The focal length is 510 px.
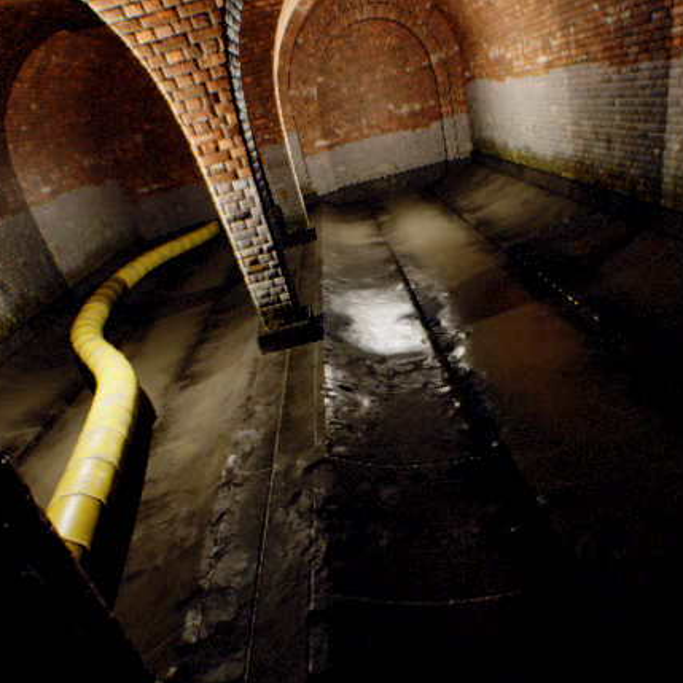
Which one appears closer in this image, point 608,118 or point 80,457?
point 80,457

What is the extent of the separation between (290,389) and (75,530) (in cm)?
214

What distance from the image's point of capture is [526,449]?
3.97 m

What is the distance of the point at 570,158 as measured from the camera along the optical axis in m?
8.53

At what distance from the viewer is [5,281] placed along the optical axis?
901cm

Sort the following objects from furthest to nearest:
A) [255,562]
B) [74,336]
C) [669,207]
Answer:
[74,336] > [669,207] > [255,562]

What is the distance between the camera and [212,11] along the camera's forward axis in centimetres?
450

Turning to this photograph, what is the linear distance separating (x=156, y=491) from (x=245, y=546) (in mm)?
1732

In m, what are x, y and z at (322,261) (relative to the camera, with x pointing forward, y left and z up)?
(8.85, 0.30, 1.29)

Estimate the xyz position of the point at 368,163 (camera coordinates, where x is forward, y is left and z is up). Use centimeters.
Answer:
(1491, -81, 491)

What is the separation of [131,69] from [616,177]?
1175cm

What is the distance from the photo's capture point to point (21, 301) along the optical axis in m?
9.24

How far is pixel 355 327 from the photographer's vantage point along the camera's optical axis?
6.44m

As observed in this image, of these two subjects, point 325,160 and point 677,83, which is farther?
point 325,160

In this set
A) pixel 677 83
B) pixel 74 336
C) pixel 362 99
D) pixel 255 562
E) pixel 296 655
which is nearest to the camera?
pixel 296 655

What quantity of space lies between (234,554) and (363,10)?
13800 millimetres

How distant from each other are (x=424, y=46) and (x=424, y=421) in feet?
40.3

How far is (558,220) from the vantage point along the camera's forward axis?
8250mm

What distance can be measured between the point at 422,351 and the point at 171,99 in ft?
11.2

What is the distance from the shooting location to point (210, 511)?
3.58 m

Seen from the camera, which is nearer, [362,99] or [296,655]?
[296,655]

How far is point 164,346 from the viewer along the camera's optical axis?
848 centimetres

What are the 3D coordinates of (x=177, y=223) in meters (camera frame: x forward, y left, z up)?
(15.71, 4.76, 3.34)
